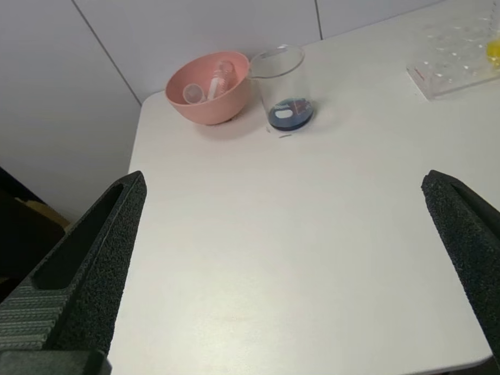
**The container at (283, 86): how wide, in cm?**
7.4 cm.

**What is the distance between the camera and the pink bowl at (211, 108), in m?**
0.542 m.

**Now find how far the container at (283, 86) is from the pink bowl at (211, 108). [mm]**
115 mm.

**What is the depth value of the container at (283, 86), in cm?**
52.1 cm.

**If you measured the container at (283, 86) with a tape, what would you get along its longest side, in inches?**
5.2 in.

